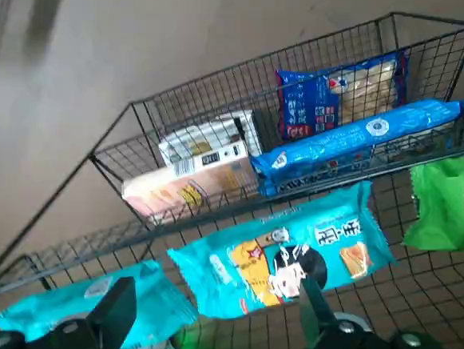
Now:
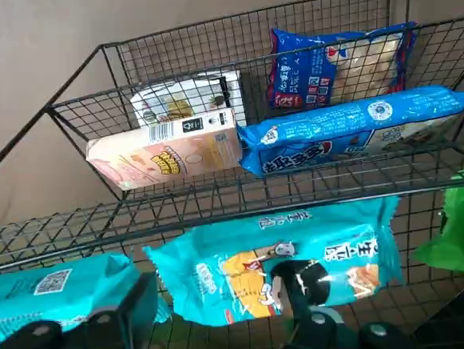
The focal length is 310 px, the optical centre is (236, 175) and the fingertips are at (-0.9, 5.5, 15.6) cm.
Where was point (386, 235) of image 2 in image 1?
[368, 220]
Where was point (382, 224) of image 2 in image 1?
[362, 207]
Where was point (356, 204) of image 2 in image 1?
[338, 194]
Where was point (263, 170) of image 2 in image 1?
[278, 193]
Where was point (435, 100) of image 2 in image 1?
[428, 111]
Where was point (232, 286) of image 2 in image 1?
[243, 276]
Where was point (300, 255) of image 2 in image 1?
[295, 240]
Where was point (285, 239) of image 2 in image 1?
[279, 226]
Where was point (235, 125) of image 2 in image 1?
[247, 154]
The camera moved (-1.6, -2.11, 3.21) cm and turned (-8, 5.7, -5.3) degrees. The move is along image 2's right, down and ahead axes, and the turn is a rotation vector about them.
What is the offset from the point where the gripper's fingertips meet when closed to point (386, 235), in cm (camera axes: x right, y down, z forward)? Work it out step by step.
Match in image 1: (368, 220)
Lens distortion: small
With the camera's turn undone = (368, 220) rotated by (8, -5.7, 5.3) degrees = (329, 186)
Parallax in x = 329 - 386 = -57 px
Pixels from centre = 329 - 236 = 93 px
Depth = (focal length * move right - pixels from centre * move ahead) / parallax = (310 * (-1.6) - 93 * 3.21) / (-57) = (-496 - 298.53) / (-57) = -794.53 / (-57) = 13.9 cm
Right of the camera = (x - centre x) * depth / focal length = (386 - 236) * 13.9 / 310 = 6.7 cm
Down from the camera = (y - centre y) * depth / focal length = (235 - 175) * 13.9 / 310 = 2.7 cm
Offset = (right, down, depth) - fingertips = (6.7, 2.7, 13.9) - (-0.9, 5.5, 15.6) = (7.6, -2.8, -1.7) cm
Between the fingers? no
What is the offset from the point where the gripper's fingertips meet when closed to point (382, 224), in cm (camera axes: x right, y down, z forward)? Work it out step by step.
Match in image 1: (362, 207)
Lens distortion: small
With the camera's turn undone = (362, 207) rotated by (8, -5.7, 5.3) degrees = (325, 173)
Parallax in x = 325 - 382 = -57 px
Pixels from centre = 325 - 236 = 89 px
Depth = (focal length * move right - pixels from centre * move ahead) / parallax = (310 * (-1.6) - 89 * 3.21) / (-57) = (-496 - 285.69) / (-57) = -781.69 / (-57) = 13.7 cm
Right of the camera = (x - centre x) * depth / focal length = (382 - 236) * 13.7 / 310 = 6.5 cm
Down from the camera = (y - centre y) * depth / focal length = (224 - 175) * 13.7 / 310 = 2.2 cm
Offset = (right, down, depth) - fingertips = (6.5, 2.2, 13.7) - (-0.9, 5.5, 15.6) = (7.4, -3.3, -1.9) cm
Between the fingers? no
